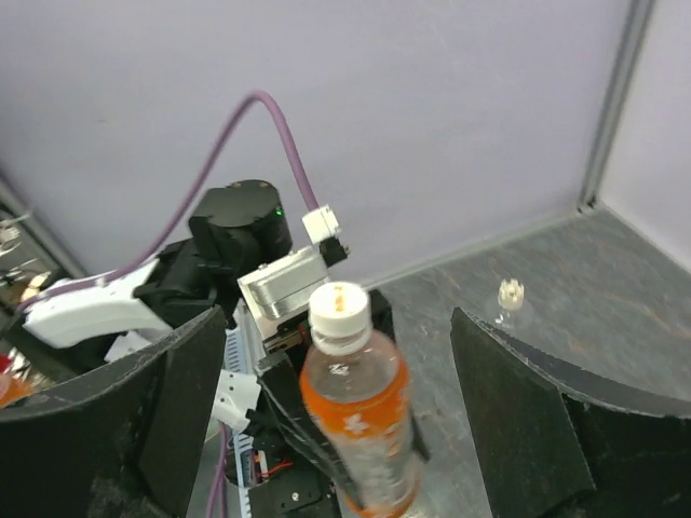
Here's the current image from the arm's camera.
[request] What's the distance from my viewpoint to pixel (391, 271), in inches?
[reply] Somewhere near 35 in.
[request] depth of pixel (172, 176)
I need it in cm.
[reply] I'd estimate 66 cm.
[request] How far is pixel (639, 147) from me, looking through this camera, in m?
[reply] Approximately 0.80 m.
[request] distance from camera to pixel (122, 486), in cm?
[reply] 8 cm or so.
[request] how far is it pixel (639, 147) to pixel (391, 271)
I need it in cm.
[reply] 53 cm or so.
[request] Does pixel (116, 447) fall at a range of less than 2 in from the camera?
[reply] no
